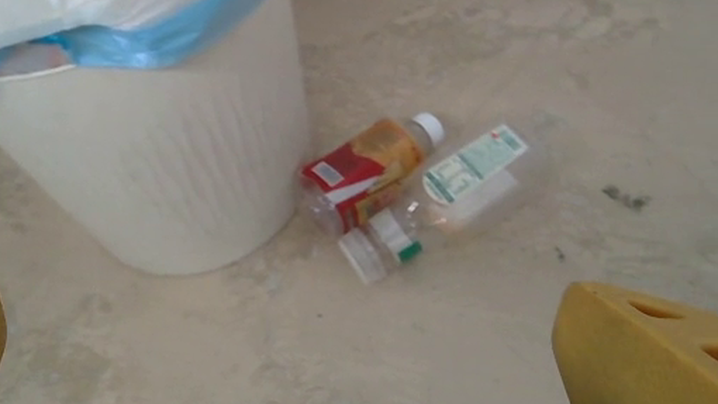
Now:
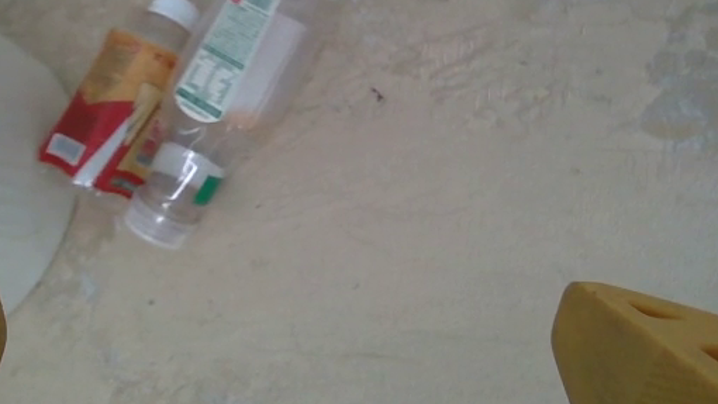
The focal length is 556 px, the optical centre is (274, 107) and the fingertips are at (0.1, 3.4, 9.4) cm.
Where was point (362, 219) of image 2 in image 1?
[517, 334]
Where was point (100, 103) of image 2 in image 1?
[363, 157]
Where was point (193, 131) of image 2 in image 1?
[412, 210]
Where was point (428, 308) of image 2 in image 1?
out of view
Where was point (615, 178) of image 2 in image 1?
out of view
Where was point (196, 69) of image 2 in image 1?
[446, 165]
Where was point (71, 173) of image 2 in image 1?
[325, 190]
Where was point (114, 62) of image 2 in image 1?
[383, 138]
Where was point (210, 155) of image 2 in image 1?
[410, 235]
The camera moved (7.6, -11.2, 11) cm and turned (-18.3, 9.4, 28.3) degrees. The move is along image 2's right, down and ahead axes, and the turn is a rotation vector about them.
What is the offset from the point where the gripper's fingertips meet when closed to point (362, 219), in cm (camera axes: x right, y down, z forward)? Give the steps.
Same point in image 1: (517, 334)
Lens distortion: small
Corrected for the turn = (517, 334) rotated by (18.3, -9.4, -28.3) degrees = (438, 40)
Shift in y = 40 − 219 = -179 px
Pixels from centre = 40 − 107 = -67 px
Depth = (focal length × move down − pixels from centre × move ahead) ÷ shift = (556 × (-11.2) − (-67) × 11) ÷ (-179) = (-6227.2 − (-737)) ÷ (-179) = -5490.2 ÷ (-179) = 30.7 cm
Right of the camera = (x − centre x) × depth ÷ focal length = (362 − 274) × 30.7 ÷ 556 = 4.9 cm
Down from the camera = (y − centre y) × depth ÷ focal length = (219 − 107) × 30.7 ÷ 556 = 6.2 cm
From the fingertips = (right, down, depth) − fingertips = (4.9, 6.2, 30.7) − (0.1, 3.4, 9.4) = (4.8, 2.8, 21.3) cm
Would the fingertips close on that exact spot? no
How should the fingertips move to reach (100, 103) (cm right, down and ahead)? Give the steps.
Same point in image 1: (363, 157)
Lens distortion: small
Corrected for the turn = (363, 157) rotated by (18.3, -9.4, -28.3) degrees = (244, -43)
Shift in y = -43 − 103 = -146 px
Pixels from centre = -43 − 107 = -150 px
Depth = (focal length × move down − pixels from centre × move ahead) ÷ shift = (556 × (-11.2) − (-150) × 11) ÷ (-146) = (-6227.2 − (-1650)) ÷ (-146) = -4577.2 ÷ (-146) = 31.4 cm
Right of the camera = (x − centre x) × depth ÷ focal length = (100 − 274) × 31.4 ÷ 556 = -9.8 cm
Down from the camera = (y − centre y) × depth ÷ focal length = (103 − 107) × 31.4 ÷ 556 = -0.2 cm
From the fingertips = (right, down, depth) − fingertips = (-9.8, -0.2, 31.4) − (0.1, 3.4, 9.4) = (-9.9, -3.6, 22.0) cm
Would the fingertips close on that exact spot? no
